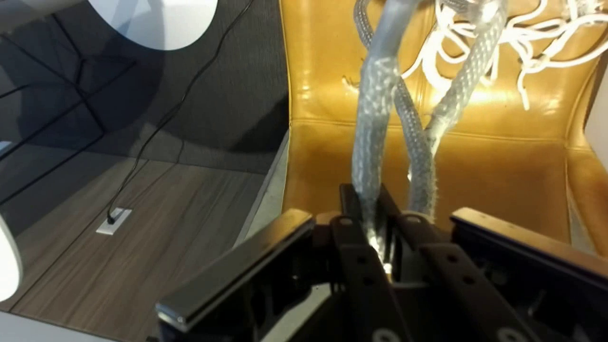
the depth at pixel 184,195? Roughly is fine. 66in
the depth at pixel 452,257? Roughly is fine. 4in
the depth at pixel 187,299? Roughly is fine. 3in
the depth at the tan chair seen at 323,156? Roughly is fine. 23in
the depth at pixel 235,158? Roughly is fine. 69in
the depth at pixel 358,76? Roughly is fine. 22in
